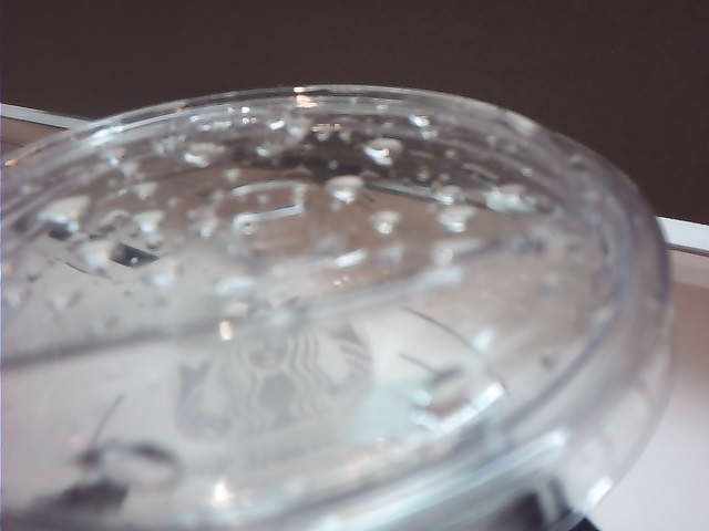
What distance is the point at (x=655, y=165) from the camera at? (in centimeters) Looks like 24.1 centimeters.
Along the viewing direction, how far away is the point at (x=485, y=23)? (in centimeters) Somewhere near 24.4 centimeters.
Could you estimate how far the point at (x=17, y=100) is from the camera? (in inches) The point at (x=17, y=100) sits about 20.1 inches away.
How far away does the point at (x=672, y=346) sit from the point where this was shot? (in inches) 8.3 inches or so.
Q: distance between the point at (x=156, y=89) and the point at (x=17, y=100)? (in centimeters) About 22.6 centimeters.
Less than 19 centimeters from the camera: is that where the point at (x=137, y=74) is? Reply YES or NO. NO
